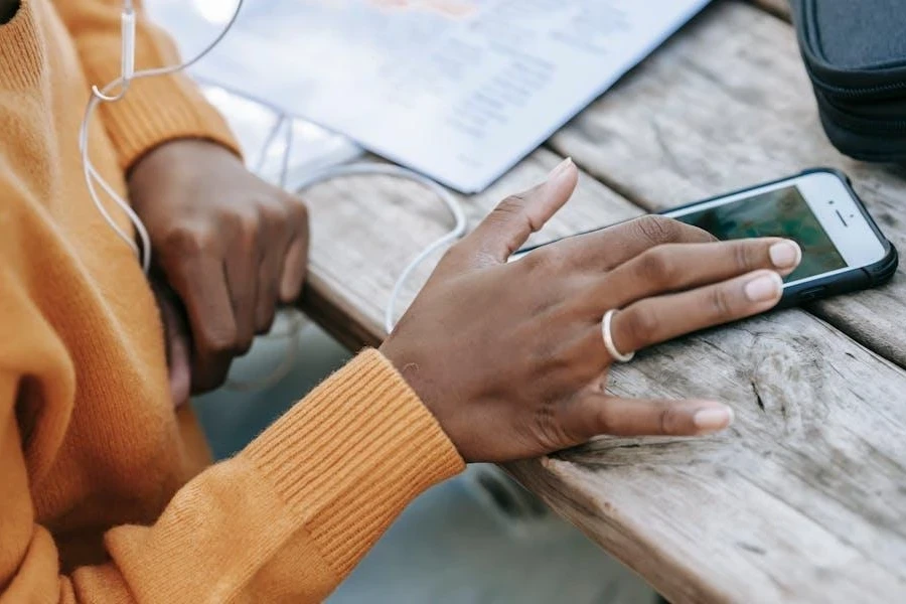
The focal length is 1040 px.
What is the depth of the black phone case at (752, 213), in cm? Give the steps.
Endpoints: (660, 213), (897, 266)
True size: about 14.2 cm
Size in pixels = sqrt((897 - 660)^2 + (266 - 213)^2) = 243 px
Distance = focal length * true size / size in pixels = 1040 * 14.2 / 243 = 60.8 cm
